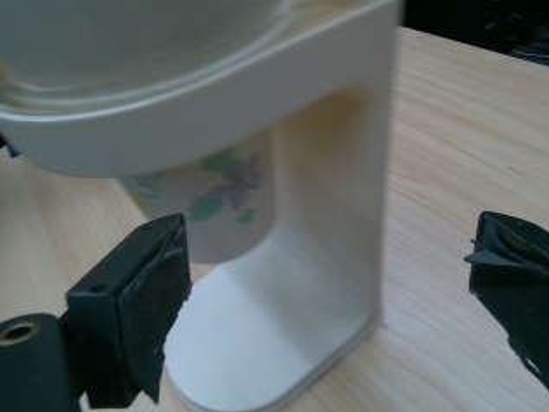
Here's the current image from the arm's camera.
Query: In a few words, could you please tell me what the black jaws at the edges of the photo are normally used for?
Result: Grasping and holding objects
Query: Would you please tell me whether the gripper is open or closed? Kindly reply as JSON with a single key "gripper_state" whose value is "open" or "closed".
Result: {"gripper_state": "open"}
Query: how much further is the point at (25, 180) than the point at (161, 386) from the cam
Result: ~18.0 centimeters.
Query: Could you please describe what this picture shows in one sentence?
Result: A white stand with a rounded base holds a pale container decorated with purple flowers and green leaves on a light wooden surface, with black gripper fingers on either side of the view.
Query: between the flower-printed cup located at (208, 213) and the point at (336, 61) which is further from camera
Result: The flower-printed cup located at (208, 213).
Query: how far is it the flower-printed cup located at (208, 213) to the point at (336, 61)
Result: ~6.8 centimeters.
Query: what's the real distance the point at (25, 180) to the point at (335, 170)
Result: ~37.3 centimeters.
